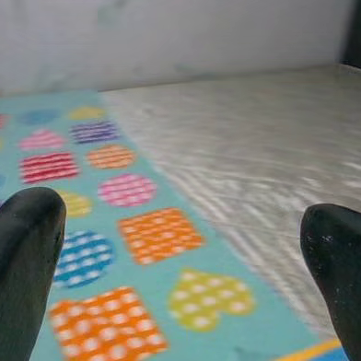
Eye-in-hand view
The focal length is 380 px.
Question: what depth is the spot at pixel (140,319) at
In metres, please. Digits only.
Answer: 0.529

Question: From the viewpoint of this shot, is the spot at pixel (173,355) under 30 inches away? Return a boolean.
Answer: true

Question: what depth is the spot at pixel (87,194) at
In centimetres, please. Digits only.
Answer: 80.7

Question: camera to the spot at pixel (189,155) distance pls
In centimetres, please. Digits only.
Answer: 98.2

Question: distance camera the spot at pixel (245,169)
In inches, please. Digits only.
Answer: 36.6

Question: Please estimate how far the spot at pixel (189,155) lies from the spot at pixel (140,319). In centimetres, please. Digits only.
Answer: 52.9

